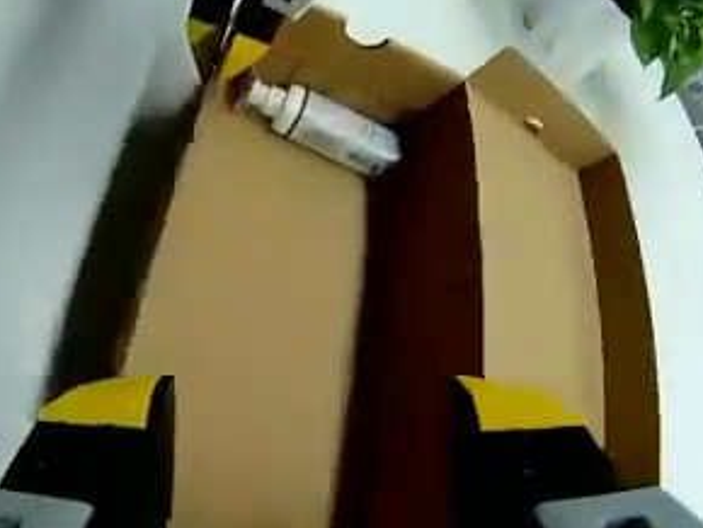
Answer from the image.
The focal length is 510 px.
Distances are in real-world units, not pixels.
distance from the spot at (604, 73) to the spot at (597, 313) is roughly 566 mm
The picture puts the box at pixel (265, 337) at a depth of 283 mm.
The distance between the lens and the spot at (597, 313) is 342 mm.
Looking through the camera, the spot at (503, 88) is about 324 mm away.
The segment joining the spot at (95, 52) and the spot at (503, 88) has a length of 280 mm.
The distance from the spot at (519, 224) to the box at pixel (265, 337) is 164 mm.
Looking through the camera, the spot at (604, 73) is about 728 mm away.
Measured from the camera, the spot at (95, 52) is 288 mm away.
